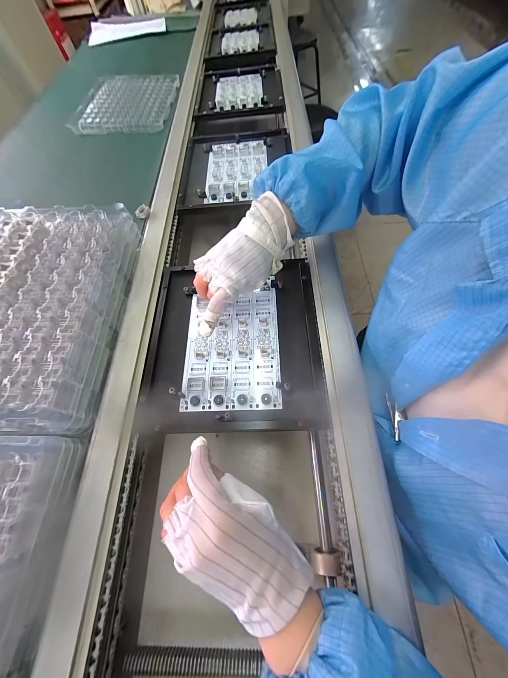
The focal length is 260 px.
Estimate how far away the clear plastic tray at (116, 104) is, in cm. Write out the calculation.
Edges: (72, 113), (170, 112)
True size ~ 26.4 cm
Size in pixels = sqrt((170 - 72)**2 + (113 - 112)**2) = 98 px
Distance from the camera = focal length * true size / size in pixels = 260 * 26.4 / 98 = 70.0 cm
